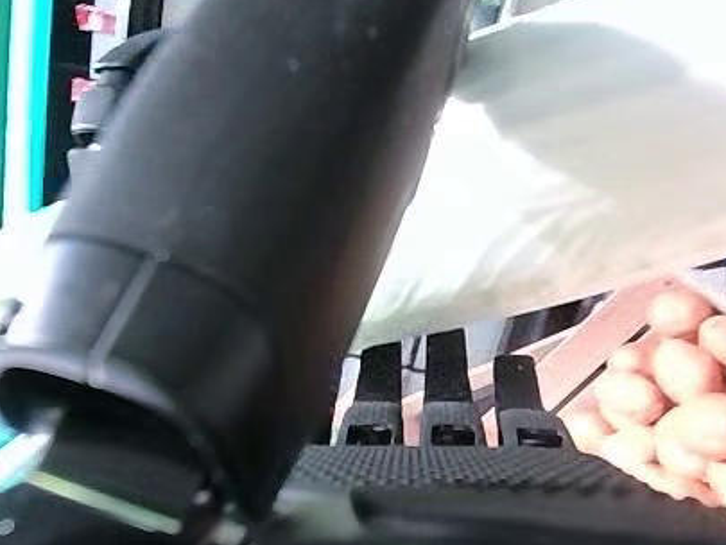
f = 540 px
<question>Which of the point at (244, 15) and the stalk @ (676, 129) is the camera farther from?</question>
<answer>The stalk @ (676, 129)</answer>
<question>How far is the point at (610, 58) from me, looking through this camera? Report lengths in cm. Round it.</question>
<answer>Approx. 10 cm</answer>
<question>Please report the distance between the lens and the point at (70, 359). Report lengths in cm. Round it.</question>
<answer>Approx. 5 cm</answer>
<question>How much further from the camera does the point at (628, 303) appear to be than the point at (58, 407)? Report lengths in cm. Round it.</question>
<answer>Approx. 61 cm</answer>
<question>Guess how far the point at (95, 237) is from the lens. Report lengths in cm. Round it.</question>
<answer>Approx. 6 cm</answer>
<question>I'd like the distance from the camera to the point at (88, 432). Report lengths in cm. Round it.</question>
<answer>Approx. 5 cm</answer>
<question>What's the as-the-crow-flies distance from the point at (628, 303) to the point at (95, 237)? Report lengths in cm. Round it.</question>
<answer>Approx. 71 cm</answer>
